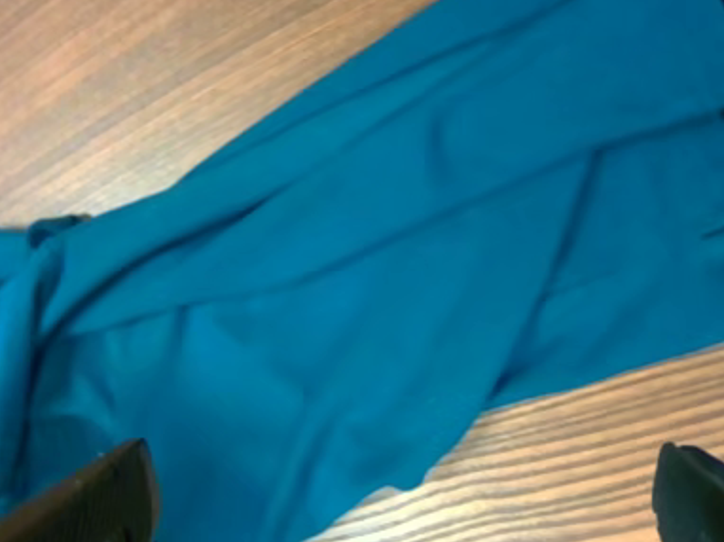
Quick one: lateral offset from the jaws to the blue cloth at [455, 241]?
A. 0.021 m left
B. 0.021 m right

B. 0.021 m right

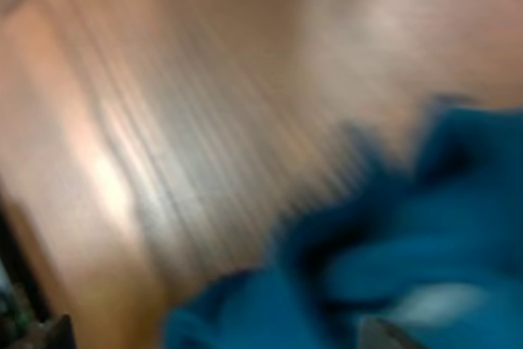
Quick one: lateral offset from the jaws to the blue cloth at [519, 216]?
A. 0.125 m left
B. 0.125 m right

B. 0.125 m right

